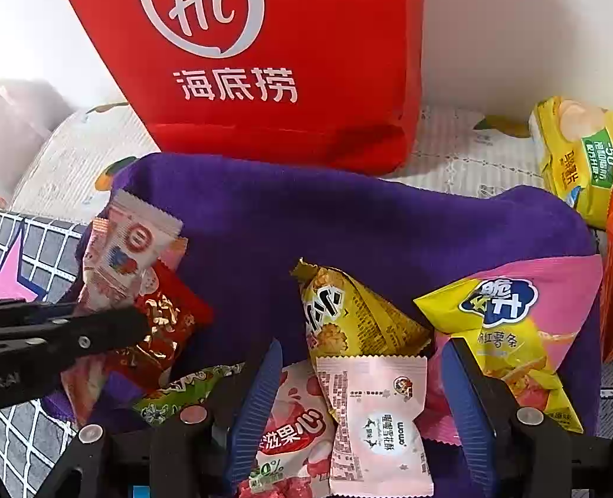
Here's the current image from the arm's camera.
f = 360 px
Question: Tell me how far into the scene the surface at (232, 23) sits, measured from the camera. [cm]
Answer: about 17.2 cm

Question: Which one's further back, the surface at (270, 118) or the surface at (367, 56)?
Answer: the surface at (270, 118)

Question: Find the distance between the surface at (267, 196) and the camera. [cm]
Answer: about 25.0 cm

